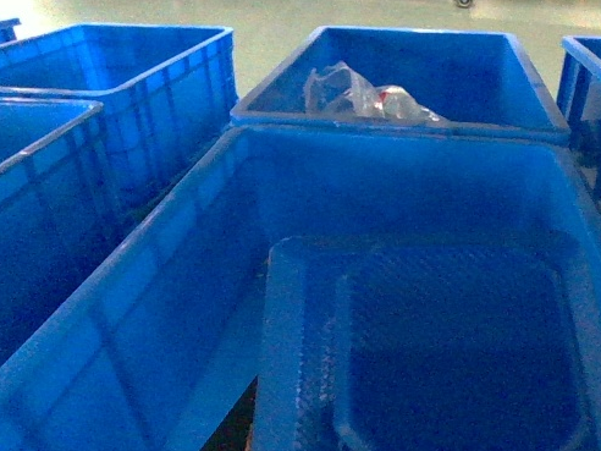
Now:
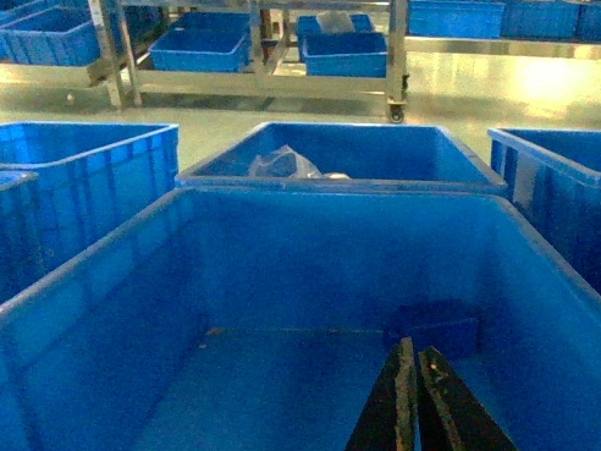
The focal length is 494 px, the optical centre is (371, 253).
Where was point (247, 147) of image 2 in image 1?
[302, 60]
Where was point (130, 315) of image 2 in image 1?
[195, 264]
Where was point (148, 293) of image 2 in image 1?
[210, 239]
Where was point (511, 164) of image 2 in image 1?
[582, 86]
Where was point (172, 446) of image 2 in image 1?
[236, 373]
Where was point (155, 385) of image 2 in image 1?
[220, 317]
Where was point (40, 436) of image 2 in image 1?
[130, 381]
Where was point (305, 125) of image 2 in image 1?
[364, 30]
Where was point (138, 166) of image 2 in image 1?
[195, 79]
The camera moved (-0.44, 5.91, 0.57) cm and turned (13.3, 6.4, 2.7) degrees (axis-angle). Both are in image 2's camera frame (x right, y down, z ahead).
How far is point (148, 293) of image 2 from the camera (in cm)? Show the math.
Same point in image 1: (210, 239)
Lens distortion: small
Corrected for the turn = (210, 239) rotated by (-13.3, -6.4, -2.7) degrees = (144, 367)
Parallax in y = 367 − 293 = 74 px
Pixels from centre = 367 − 253 = 114 px
Depth = (focal length × move down − pixels from centre × move ahead) ÷ parallax = (494 × 5.91 − 114 × 0.57) ÷ 74 = (2919.54 − 64.98) ÷ 74 = 2854.56 ÷ 74 = 38.6 cm
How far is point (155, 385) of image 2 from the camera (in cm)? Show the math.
Same point in image 1: (220, 317)
Lens distortion: small
Corrected for the turn = (220, 317) rotated by (-13.3, -6.4, -2.7) degrees = (152, 455)
Parallax in y = 455 − 385 = 70 px
Pixels from centre = 455 − 253 = 202 px
Depth = (focal length × move down − pixels from centre × move ahead) ÷ parallax = (494 × 5.91 − 202 × 0.57) ÷ 70 = (2919.54 − 115.14) ÷ 70 = 2804.4 ÷ 70 = 40.1 cm
